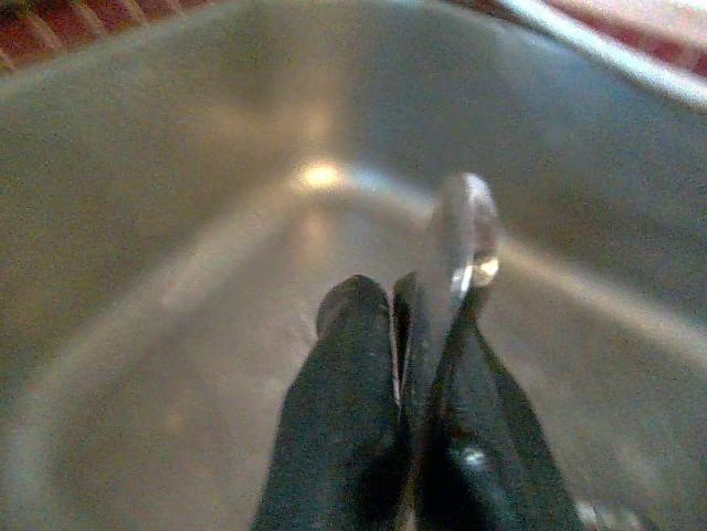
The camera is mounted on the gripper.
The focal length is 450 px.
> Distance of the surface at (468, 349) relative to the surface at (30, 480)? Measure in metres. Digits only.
0.232
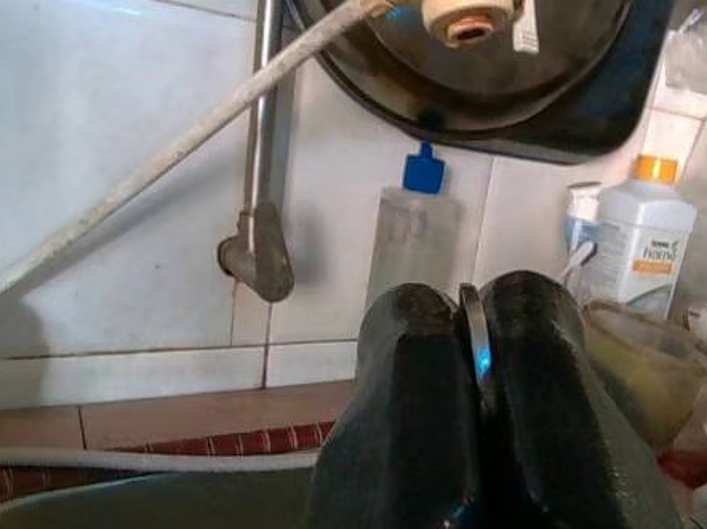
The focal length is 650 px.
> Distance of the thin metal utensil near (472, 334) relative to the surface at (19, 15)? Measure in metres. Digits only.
0.400
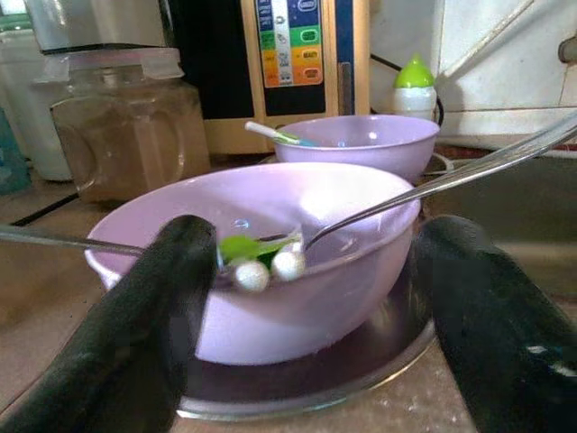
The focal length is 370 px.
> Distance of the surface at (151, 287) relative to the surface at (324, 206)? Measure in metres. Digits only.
0.163
